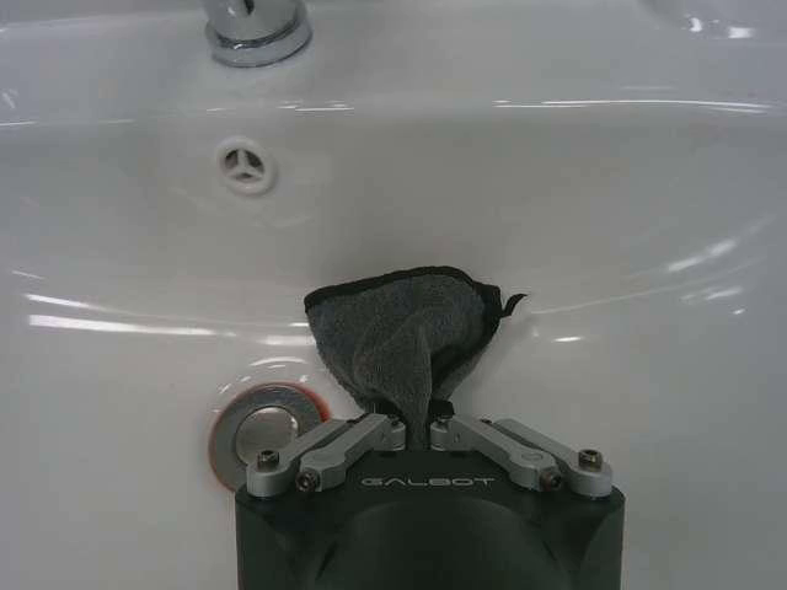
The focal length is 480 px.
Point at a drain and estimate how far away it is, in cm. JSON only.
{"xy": [247, 169], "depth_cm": 21.1}
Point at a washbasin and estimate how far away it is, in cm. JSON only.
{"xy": [585, 156], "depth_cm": 19.0}
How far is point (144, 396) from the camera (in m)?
0.258
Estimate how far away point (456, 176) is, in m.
0.204
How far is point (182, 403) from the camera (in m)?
0.255
